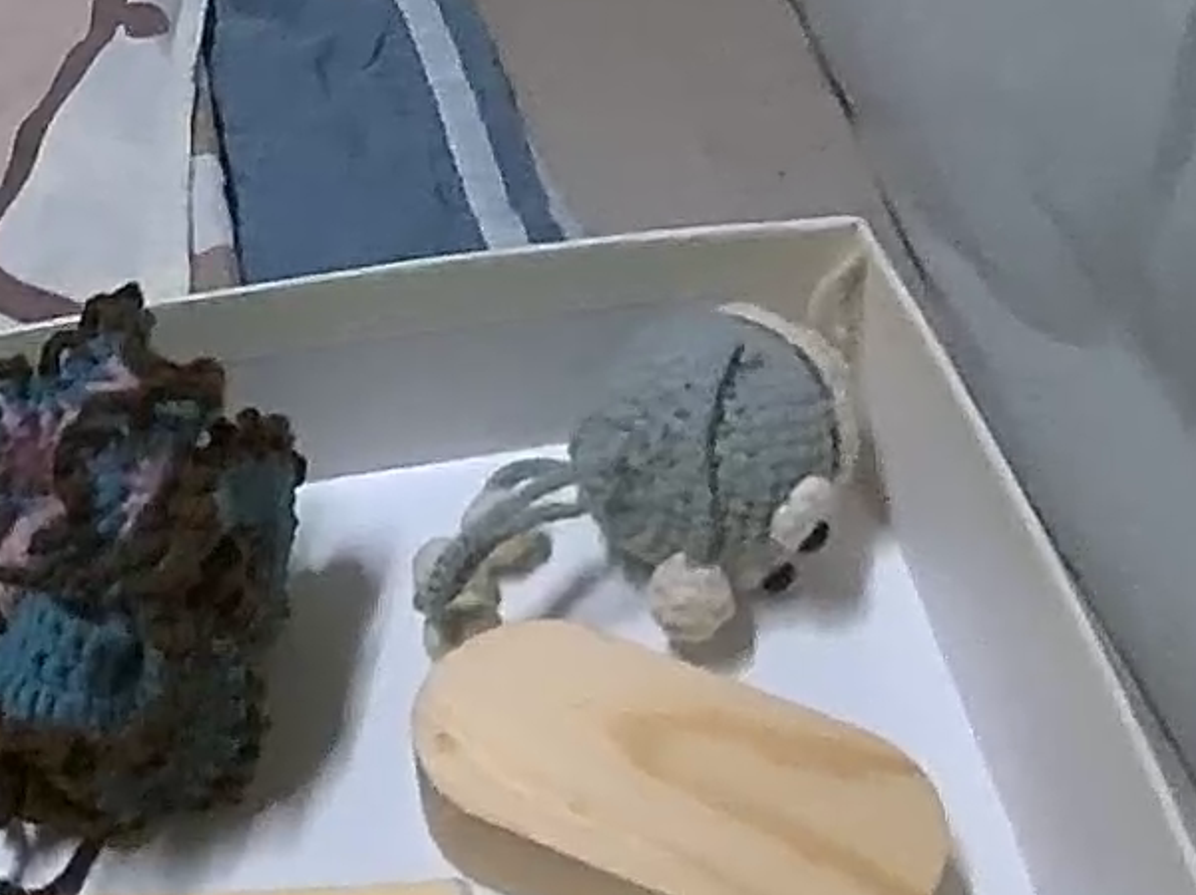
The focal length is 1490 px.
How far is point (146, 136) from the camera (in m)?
0.38
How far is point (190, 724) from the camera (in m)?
0.24
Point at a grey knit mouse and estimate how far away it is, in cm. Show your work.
Location: (717, 456)
Opposite edges: (574, 431), (738, 605)
Apparent size = √((738 - 574)² + (605 - 431)²) = 239 px
Physical size ≈ 4.4 cm
Distance from the camera = focal length · physical size / apparent size = 1490 · 4.4 / 239 = 27.4 cm
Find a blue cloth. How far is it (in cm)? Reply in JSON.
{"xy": [363, 96], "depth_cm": 39.9}
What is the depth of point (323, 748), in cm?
27.0
